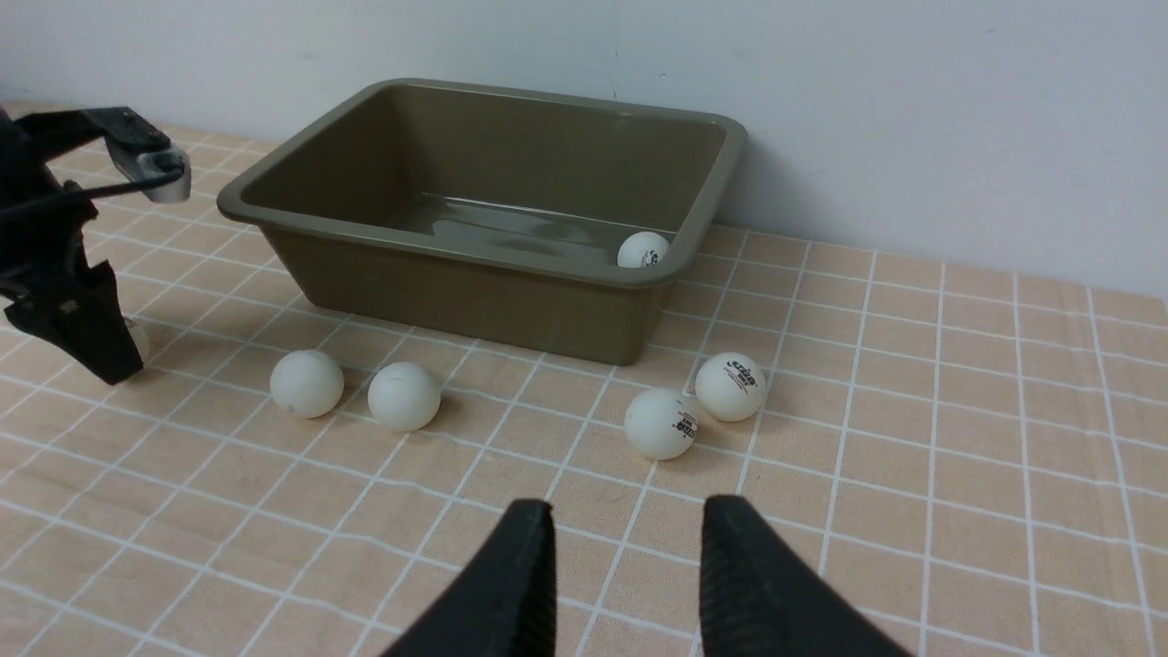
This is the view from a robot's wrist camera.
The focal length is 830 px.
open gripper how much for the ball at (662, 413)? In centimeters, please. That'd be about 3.9 centimeters.
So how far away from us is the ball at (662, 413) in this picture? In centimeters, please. 44.4 centimeters from the camera.
